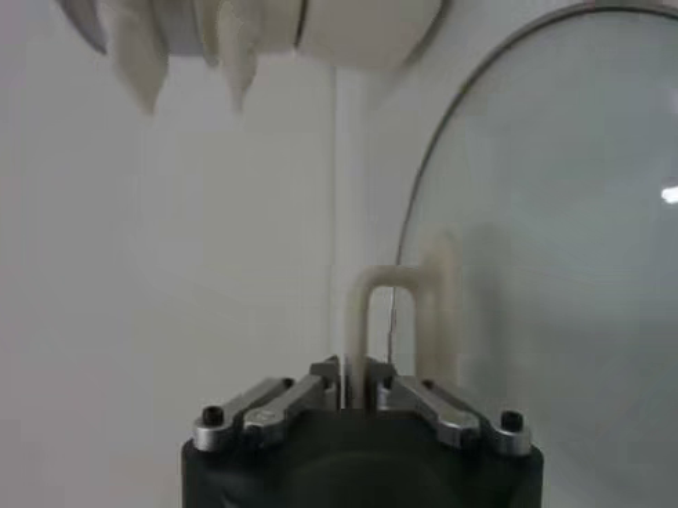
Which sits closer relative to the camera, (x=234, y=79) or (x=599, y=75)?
(x=599, y=75)

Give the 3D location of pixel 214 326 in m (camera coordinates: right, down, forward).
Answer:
(-0.161, 0.094, 0.586)

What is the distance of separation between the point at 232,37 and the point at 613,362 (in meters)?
0.241

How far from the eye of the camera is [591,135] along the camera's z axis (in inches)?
6.77

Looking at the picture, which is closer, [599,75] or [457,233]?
[599,75]

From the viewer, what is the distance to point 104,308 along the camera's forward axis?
567 mm

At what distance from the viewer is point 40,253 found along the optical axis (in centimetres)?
55.9

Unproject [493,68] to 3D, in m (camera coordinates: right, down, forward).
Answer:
(0.080, -0.095, 0.234)

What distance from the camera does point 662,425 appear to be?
0.144 meters

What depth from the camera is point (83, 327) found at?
0.562 meters

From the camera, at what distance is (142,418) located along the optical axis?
56.7cm

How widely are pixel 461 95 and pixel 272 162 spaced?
38.1 centimetres

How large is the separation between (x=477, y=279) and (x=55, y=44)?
0.615 m

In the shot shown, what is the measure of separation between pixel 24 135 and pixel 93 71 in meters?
0.119

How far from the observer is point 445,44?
276 millimetres

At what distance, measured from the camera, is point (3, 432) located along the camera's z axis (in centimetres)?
54.2

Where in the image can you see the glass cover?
(577, 276)
